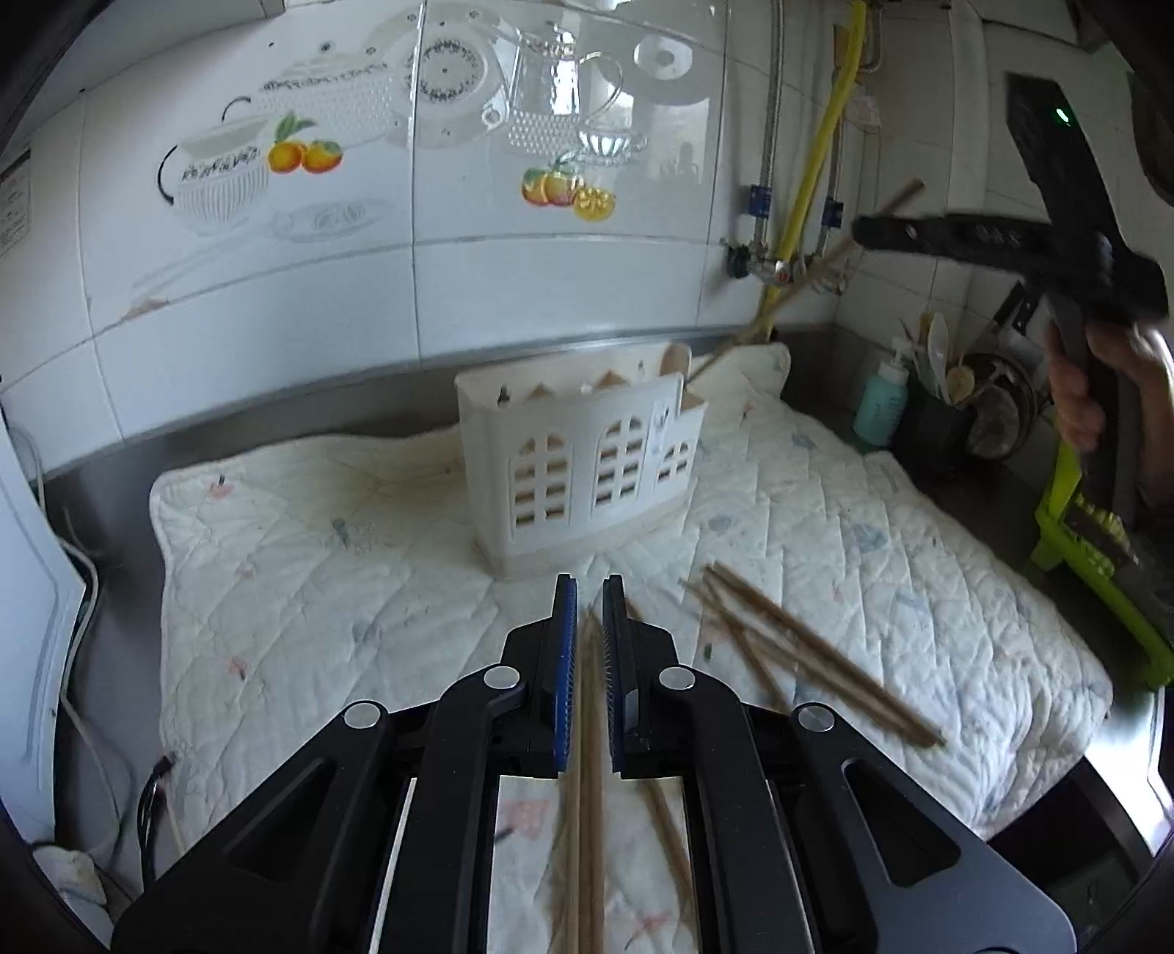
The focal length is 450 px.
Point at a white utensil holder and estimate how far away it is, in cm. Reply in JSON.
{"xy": [580, 445], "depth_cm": 29.5}
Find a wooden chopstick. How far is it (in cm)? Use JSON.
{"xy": [735, 584], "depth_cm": 33.4}
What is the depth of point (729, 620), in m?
0.306
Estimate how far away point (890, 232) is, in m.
0.175
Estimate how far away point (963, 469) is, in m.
0.529
